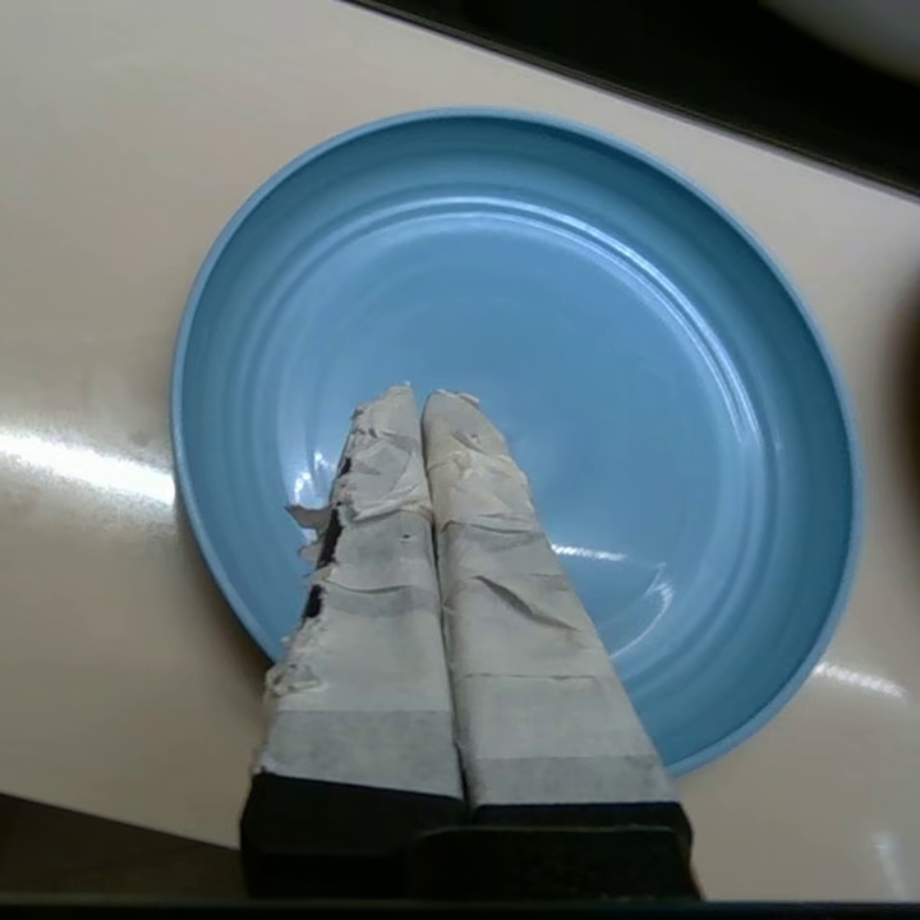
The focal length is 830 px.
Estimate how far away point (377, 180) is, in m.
0.25
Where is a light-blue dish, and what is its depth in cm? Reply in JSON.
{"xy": [477, 253], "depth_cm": 26.2}
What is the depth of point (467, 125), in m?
0.26
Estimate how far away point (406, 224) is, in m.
0.26
